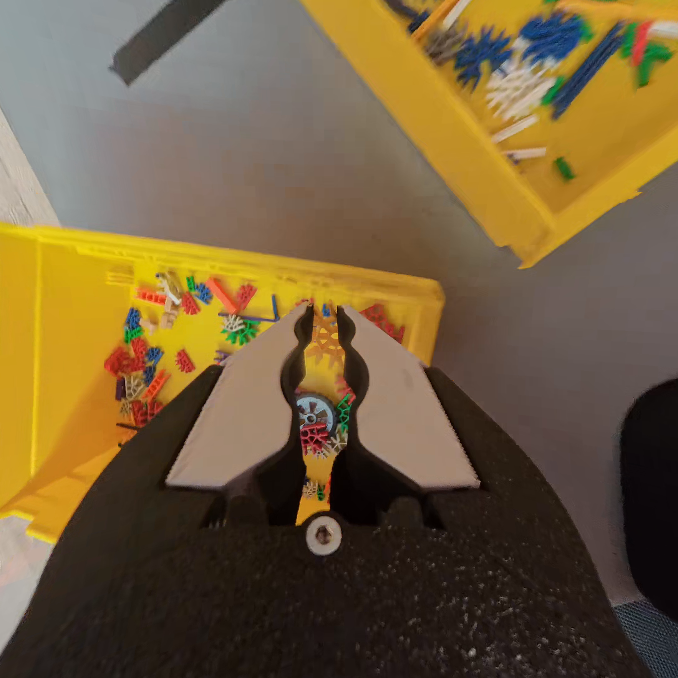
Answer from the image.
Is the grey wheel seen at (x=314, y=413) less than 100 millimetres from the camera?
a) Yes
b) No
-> b
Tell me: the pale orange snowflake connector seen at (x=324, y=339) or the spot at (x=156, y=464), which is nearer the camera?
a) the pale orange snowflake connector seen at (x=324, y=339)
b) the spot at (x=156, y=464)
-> b
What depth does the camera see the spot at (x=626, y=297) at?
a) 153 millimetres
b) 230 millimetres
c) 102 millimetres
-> b
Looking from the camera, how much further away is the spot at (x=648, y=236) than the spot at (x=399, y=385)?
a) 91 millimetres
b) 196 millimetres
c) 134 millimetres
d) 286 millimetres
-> c
